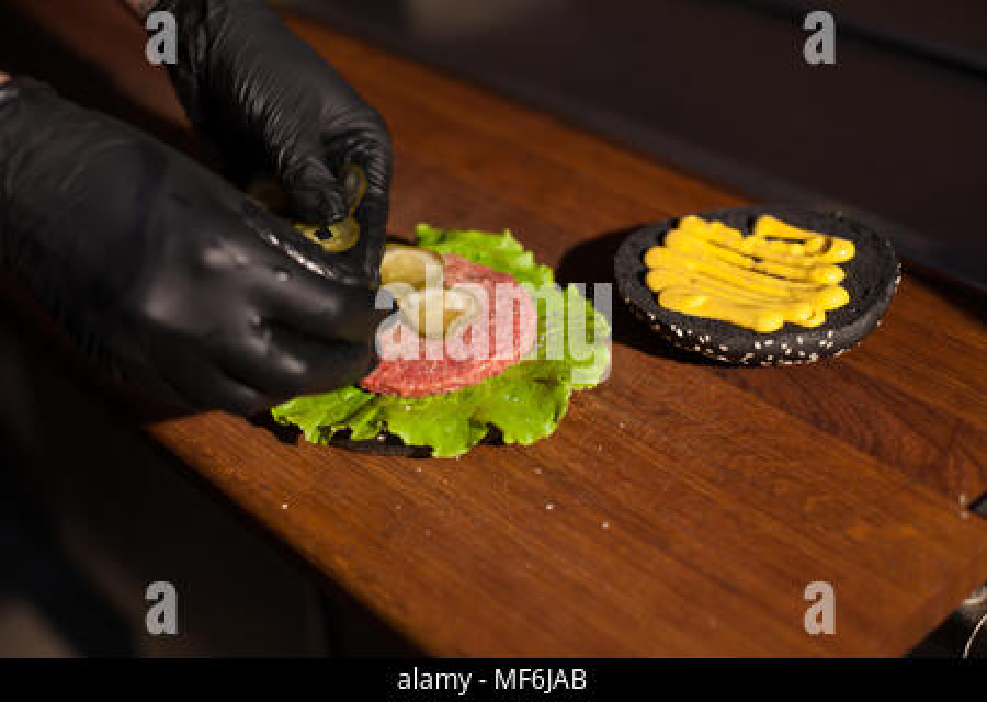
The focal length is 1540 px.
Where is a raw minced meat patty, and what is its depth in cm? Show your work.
Position in the image: (466, 345)
Edge pixels: (371, 391), (529, 297)
Size in pixels = √((529 − 371)² + (391 − 297)²) = 184 px
Real size ≈ 8.5 cm
Distance from the camera = focal length × real size / size in pixels = 1540 × 8.5 / 184 = 71.1 cm
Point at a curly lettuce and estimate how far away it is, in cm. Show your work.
Position in the image: (496, 395)
Edge pixels: (308, 439), (597, 312)
Size in pixels = √((597 − 308)² + (439 − 312)²) = 316 px
Real size ≈ 14.5 cm
Distance from the camera = focal length × real size / size in pixels = 1540 × 14.5 / 316 = 70.7 cm
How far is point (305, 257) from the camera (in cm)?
63.6
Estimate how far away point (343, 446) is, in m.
0.704
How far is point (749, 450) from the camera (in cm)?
69.6
